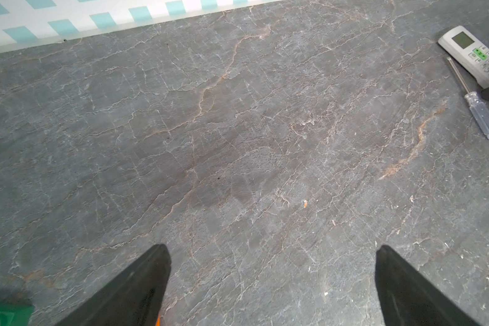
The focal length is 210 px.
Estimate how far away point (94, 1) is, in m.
0.33
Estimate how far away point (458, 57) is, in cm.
35.6
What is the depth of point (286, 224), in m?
0.25
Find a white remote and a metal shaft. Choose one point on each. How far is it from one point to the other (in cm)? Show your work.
White remote: at (485, 65), depth ≈ 34.4 cm
Metal shaft: at (460, 78), depth ≈ 35.1 cm
Offset across the image ≈ 4.0 cm
Depth offset = 35.1 − 34.4 = 0.7 cm
Total distance = √(offset across the image² + depth offset²) = √(4.0² + 0.7²) = 4.1 cm
